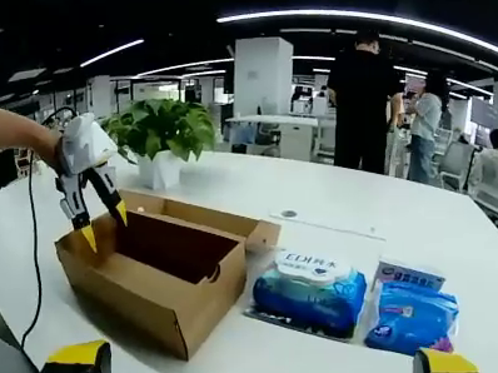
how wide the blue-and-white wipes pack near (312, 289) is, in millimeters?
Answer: 139mm
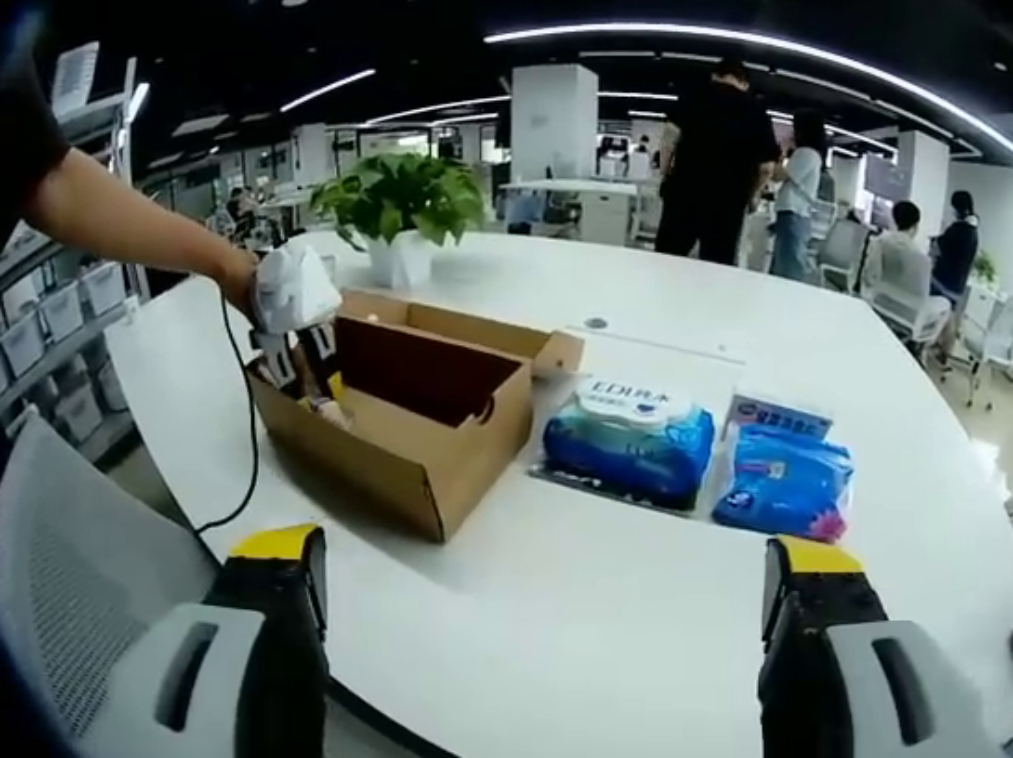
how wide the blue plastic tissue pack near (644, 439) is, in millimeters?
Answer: 93mm
